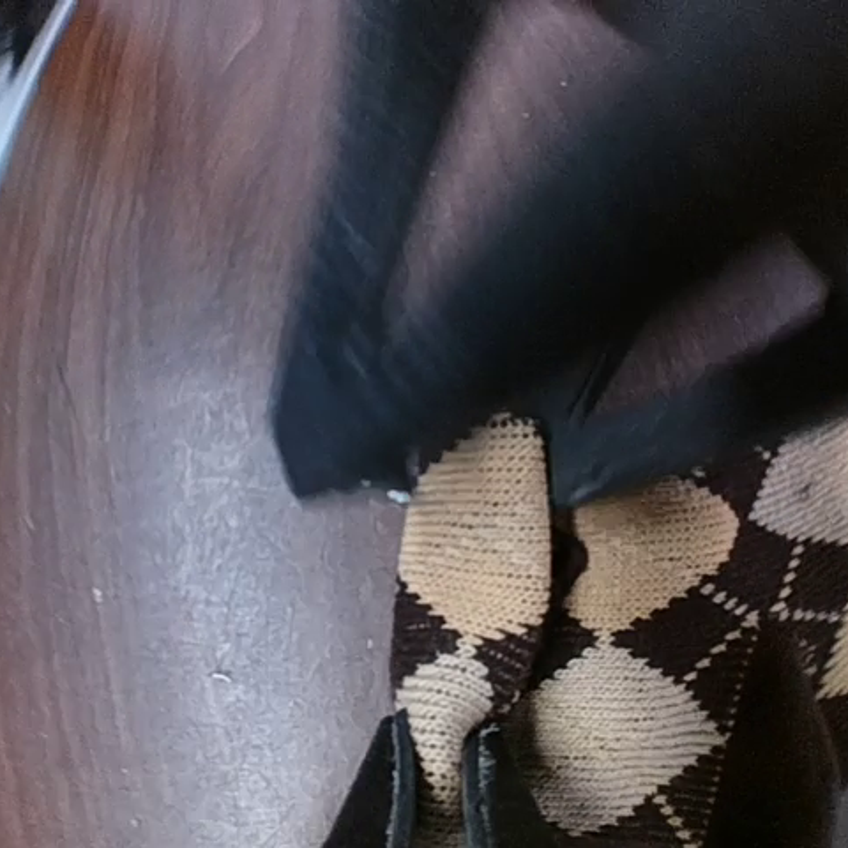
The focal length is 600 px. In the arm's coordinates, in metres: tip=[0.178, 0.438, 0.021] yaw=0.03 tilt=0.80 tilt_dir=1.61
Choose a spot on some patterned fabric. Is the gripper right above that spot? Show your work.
Patterned fabric: pixel (601, 631)
Spot straight below the gripper: (440, 741)
Offset right in the picture: about 0.030 m
Offset up in the picture: about 0.018 m
Picture right, in the arm's axes = (cos(yaw), sin(yaw)) = (cos(0.03), sin(0.03)) = (1.000, 0.030)
Picture up, in the arm's axes = (-sin(yaw), cos(yaw)) = (-0.030, 1.000)
Move = offset right * picture right + offset up * picture up = 0.030 * (1.000, 0.030) + 0.018 * (-0.030, 1.000) = (0.029, 0.019) m
New position = tip + move = (0.178, 0.438) + (0.029, 0.019) = (0.207, 0.457) m
Length of the move = sqrt(0.029^2 + 0.019^2) = 0.035 m
Lined up (within 0.02 m)? 0.035 >= 0.02, so no
